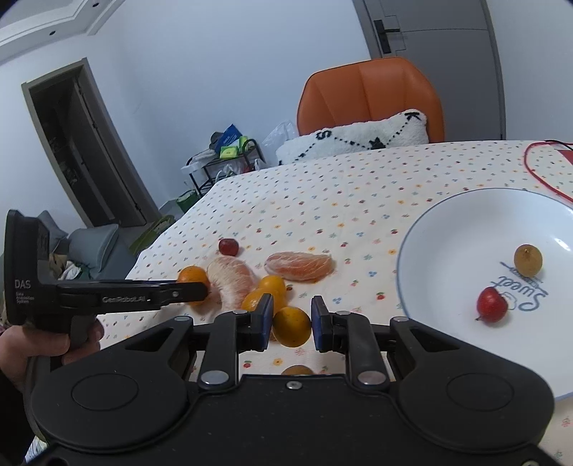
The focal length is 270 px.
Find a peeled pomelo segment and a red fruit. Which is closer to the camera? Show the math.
Peeled pomelo segment: at (291, 266), depth: about 25.5 cm
Red fruit: at (492, 306), depth: about 14.0 cm
Depths: 14.0 < 25.5
Closer: red fruit
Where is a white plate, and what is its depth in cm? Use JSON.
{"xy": [458, 250], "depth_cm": 20.9}
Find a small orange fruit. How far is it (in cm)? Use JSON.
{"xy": [197, 275], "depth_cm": 23.9}
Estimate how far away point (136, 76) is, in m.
1.874
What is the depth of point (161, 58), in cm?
172.4
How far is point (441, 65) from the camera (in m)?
1.266
